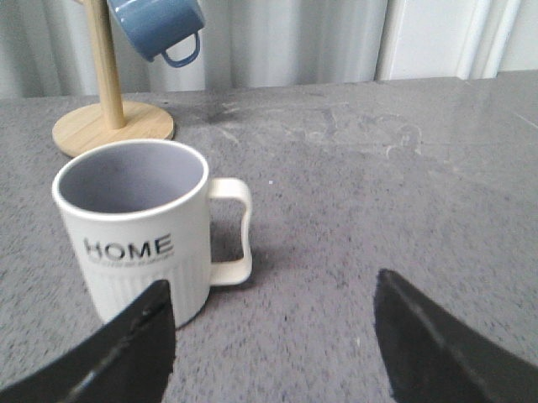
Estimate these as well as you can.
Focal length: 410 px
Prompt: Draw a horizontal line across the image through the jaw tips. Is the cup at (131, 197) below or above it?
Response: above

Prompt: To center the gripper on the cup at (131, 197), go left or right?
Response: left

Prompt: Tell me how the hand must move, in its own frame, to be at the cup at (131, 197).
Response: left: 8.9 centimetres, down: 2.5 centimetres, forward: 15.1 centimetres

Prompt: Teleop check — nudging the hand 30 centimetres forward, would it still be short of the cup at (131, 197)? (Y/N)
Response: N

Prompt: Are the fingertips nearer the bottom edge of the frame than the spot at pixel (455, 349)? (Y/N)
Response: N

